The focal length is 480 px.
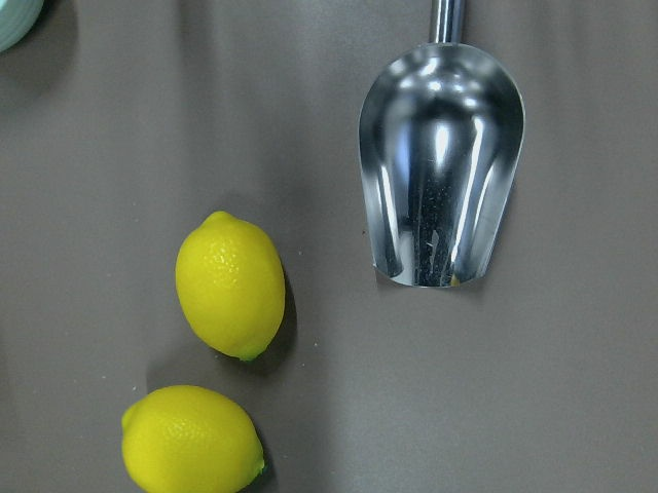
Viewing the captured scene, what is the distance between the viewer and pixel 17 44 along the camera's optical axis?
1.163 feet

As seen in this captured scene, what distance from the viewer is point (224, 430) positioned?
286 mm

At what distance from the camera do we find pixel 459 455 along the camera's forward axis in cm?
31.7

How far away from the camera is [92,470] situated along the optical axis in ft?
1.128

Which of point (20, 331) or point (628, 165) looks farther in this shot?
point (20, 331)

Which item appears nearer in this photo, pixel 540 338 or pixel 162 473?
pixel 162 473

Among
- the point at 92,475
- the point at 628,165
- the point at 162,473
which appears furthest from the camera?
the point at 92,475

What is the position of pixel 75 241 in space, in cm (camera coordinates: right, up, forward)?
(-18.6, 0.2, 34.8)

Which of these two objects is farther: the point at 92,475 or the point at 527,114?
the point at 92,475

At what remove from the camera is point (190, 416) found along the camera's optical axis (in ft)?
0.931

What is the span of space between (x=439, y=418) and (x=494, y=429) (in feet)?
0.118

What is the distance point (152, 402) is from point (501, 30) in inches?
12.96

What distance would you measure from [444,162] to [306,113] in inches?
4.14

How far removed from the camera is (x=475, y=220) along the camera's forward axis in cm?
29.2

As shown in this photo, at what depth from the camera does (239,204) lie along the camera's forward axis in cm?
33.5

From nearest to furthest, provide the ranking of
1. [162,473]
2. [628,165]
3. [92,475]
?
[162,473] < [628,165] < [92,475]

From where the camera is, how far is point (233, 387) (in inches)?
13.13

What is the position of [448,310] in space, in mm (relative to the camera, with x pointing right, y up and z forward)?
(80, -44, 319)

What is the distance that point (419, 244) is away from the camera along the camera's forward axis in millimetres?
300

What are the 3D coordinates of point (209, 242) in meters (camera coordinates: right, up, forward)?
(-0.071, 0.001, 0.277)

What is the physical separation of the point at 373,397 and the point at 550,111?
0.738 feet

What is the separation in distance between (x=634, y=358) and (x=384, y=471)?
0.180 m

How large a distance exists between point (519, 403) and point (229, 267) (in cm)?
20.8
